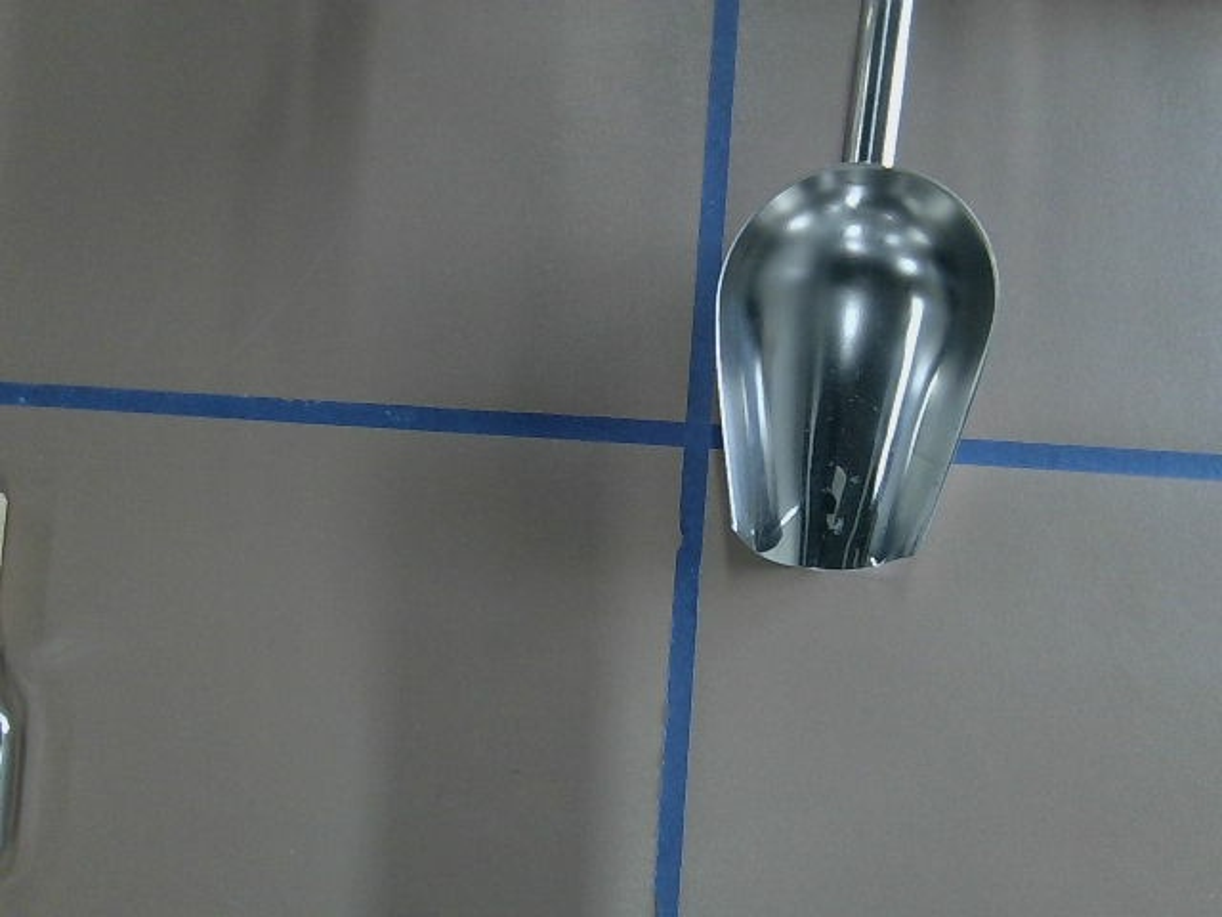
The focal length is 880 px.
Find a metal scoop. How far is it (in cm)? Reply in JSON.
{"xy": [858, 383], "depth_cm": 32.1}
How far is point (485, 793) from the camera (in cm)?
35.2
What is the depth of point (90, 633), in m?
0.369
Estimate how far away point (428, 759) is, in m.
0.355
